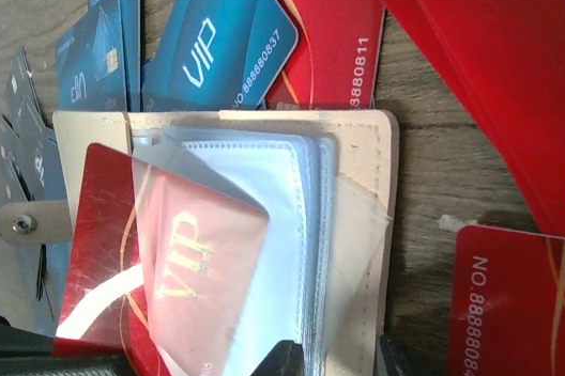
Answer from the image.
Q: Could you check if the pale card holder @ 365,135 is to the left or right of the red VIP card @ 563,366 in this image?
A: left
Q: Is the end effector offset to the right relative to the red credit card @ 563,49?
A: no
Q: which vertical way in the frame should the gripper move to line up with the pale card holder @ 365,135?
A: up
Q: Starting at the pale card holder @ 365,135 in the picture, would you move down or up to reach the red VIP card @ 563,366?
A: down
